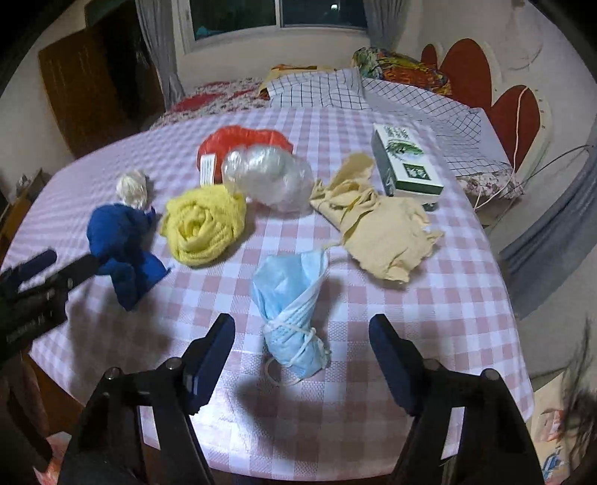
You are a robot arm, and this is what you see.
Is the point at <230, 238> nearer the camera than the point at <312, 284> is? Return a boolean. False
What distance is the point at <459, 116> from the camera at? About 858mm
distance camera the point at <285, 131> About 314mm
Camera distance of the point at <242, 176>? About 169mm
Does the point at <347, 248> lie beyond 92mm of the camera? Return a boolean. True
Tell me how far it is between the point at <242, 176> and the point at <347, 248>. About 98mm
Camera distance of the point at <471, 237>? About 195mm
